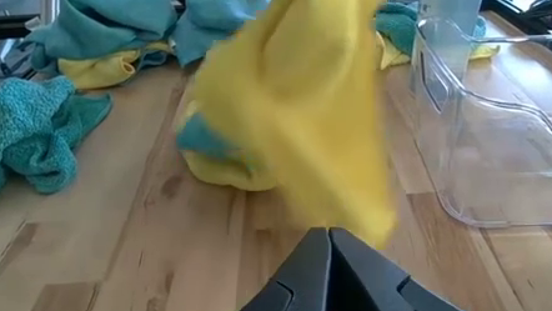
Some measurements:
How far back from the lens is pixel (130, 94)? Tell me briefly.

Roughly 519 millimeters.

How far back from the lens is pixel (140, 131)? Tell me briefly.

Roughly 442 millimeters.

How far back from the lens is pixel (3, 184)? Tell me briefly.

Roughly 370 millimeters.

